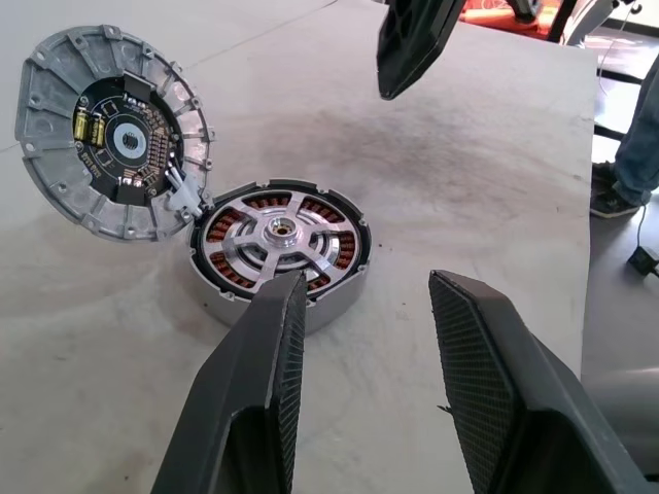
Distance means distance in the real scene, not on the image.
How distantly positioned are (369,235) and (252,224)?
0.196 ft

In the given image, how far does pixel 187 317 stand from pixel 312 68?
1.025 ft

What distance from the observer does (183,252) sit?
0.732ft

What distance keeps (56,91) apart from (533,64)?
0.499 metres

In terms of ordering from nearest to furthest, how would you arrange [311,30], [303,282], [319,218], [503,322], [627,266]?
[503,322] < [303,282] < [319,218] < [311,30] < [627,266]

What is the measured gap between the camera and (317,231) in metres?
0.205

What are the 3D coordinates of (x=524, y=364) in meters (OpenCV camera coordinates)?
(0.029, 0.018, 0.061)

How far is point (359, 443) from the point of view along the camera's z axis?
157 mm

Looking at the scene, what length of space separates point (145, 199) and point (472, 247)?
181mm

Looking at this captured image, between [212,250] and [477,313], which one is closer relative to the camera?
[477,313]

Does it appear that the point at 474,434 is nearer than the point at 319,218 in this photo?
Yes

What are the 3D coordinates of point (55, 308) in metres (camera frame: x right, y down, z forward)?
(-0.130, 0.030, 0.190)

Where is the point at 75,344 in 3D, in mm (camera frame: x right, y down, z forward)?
(-112, 44, 178)

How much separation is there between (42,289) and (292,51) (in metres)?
0.352

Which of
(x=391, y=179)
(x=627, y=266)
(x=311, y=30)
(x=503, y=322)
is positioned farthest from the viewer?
(x=627, y=266)

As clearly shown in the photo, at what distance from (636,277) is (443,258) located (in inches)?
49.30

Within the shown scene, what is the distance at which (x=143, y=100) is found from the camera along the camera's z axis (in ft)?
0.602

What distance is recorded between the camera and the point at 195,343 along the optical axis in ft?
0.602

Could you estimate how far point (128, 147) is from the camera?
178 mm

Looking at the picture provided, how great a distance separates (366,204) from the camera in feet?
0.875

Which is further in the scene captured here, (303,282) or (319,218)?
(319,218)

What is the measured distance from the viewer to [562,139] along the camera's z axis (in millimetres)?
353

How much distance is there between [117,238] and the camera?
0.558ft
